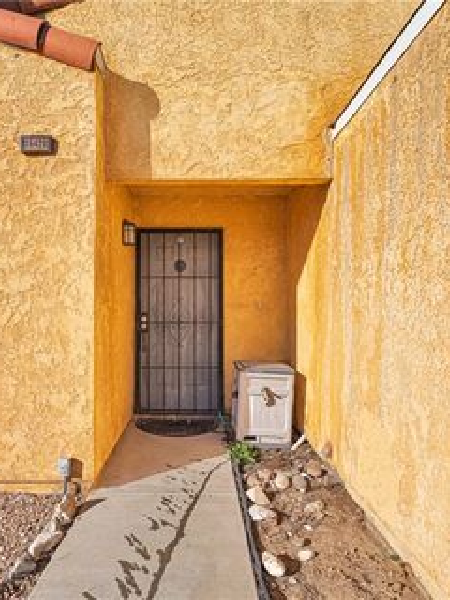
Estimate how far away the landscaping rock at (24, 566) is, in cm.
367.6
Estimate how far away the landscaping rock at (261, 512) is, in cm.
454.3
